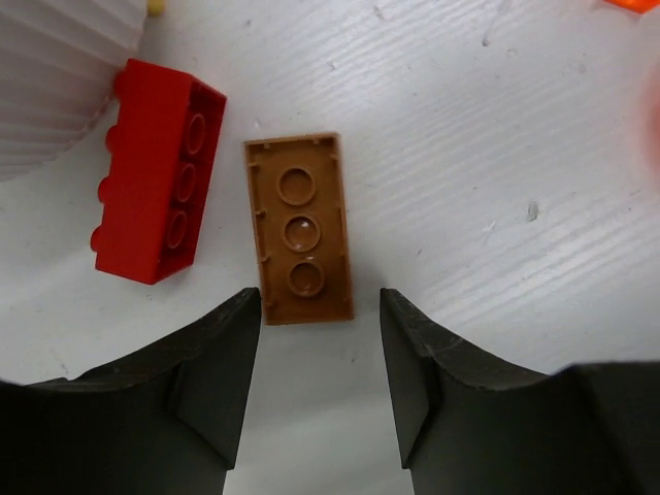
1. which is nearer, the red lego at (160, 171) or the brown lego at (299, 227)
the red lego
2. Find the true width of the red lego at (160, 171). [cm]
about 3 cm
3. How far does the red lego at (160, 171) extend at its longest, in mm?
about 64 mm
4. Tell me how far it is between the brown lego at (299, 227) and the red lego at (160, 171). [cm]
about 5 cm
